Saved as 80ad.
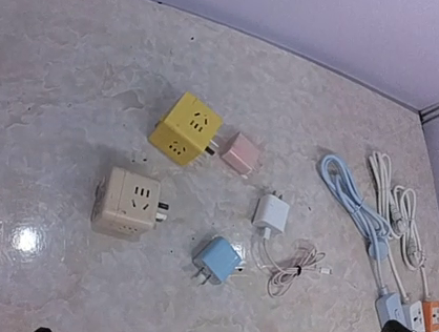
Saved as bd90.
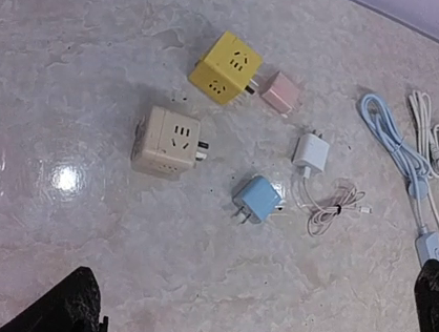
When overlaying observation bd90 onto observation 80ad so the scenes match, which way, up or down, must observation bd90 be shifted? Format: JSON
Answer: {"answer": "down"}
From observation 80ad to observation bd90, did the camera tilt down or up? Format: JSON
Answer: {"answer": "down"}
